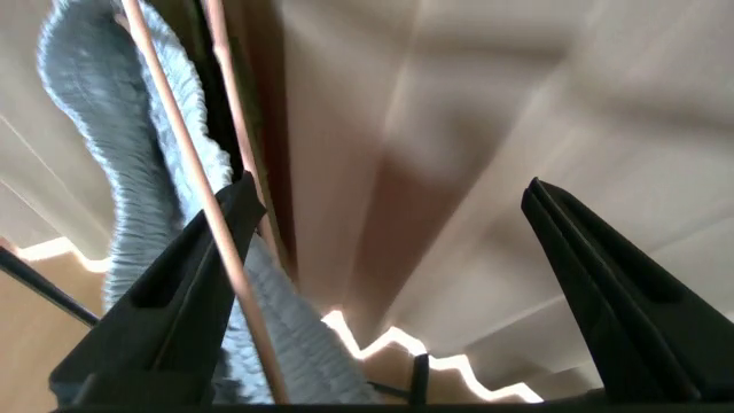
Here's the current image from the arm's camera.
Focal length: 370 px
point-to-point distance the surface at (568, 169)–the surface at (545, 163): 2.7 centimetres
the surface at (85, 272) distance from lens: 105.7 centimetres
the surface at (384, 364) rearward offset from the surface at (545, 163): 65.3 centimetres
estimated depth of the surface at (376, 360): 108.6 centimetres
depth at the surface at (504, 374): 94.5 centimetres
